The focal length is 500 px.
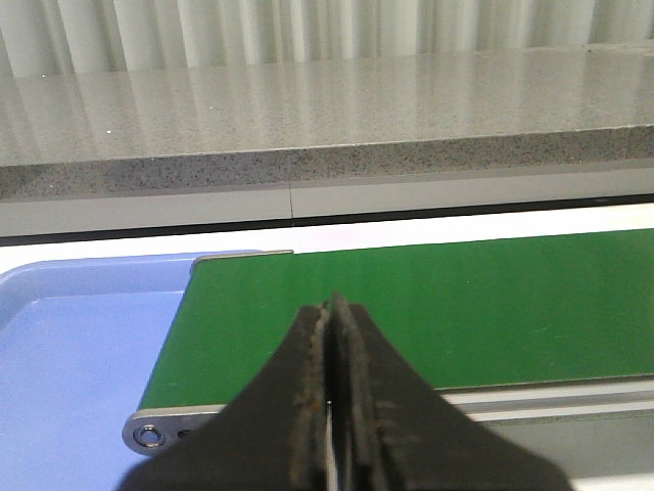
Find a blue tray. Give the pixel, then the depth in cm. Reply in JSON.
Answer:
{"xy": [72, 358], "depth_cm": 39.7}

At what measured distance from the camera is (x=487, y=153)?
55.7 cm

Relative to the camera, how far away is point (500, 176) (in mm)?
572

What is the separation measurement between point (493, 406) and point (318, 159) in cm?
35.1

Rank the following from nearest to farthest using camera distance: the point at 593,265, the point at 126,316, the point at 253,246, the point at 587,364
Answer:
the point at 587,364
the point at 593,265
the point at 126,316
the point at 253,246

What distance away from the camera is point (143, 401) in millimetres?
263

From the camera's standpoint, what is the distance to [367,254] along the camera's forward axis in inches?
14.86

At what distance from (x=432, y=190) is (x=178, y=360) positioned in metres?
0.374

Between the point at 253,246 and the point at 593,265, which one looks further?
the point at 253,246

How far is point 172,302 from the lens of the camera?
0.454 metres

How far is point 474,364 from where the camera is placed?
26.8 cm

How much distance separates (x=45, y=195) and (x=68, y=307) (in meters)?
0.169

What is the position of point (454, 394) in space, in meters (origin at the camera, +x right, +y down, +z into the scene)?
(0.063, 0.086, 0.251)

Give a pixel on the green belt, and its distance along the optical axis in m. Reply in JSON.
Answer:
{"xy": [491, 308], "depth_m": 0.310}

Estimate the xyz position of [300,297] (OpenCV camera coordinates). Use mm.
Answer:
(-18, 50, 336)

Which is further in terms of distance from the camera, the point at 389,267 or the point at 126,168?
the point at 126,168

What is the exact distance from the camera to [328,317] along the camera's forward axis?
0.378 feet

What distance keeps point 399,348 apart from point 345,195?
1.016 feet

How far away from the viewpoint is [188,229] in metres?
0.592
